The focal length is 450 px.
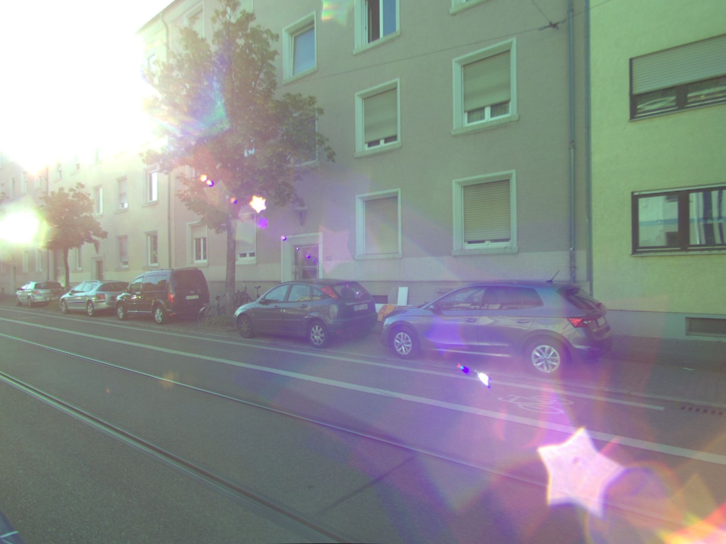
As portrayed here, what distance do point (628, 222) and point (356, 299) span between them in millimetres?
5893

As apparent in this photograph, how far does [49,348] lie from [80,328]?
5336 millimetres

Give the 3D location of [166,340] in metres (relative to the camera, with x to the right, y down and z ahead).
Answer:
(-5.10, 1.72, 11.45)

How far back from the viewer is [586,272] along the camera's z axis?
10311 mm

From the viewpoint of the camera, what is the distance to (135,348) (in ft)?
32.2

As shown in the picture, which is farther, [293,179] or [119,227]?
[119,227]

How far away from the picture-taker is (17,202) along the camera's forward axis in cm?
3645

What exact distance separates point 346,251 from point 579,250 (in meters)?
6.66

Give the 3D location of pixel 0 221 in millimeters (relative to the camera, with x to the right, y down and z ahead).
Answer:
(-28813, -3882, 33998)

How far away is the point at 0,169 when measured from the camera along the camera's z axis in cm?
3959

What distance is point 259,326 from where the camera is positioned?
1117 centimetres

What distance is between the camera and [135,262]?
23.2 m

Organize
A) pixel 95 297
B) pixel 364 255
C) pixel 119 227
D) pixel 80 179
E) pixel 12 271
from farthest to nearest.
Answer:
pixel 12 271 → pixel 80 179 → pixel 119 227 → pixel 95 297 → pixel 364 255

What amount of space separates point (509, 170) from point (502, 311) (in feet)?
16.3

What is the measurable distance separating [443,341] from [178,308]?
9.89m

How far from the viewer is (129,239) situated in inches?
930

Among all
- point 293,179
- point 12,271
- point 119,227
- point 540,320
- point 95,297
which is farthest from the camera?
point 12,271

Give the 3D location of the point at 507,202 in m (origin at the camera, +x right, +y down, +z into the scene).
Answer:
(3.56, -1.69, 11.55)

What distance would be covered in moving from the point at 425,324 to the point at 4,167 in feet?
152

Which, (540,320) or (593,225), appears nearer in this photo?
(540,320)

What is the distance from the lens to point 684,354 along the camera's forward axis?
27.2 feet

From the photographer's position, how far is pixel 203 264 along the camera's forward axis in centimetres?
1971

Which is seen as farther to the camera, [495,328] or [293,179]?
[293,179]
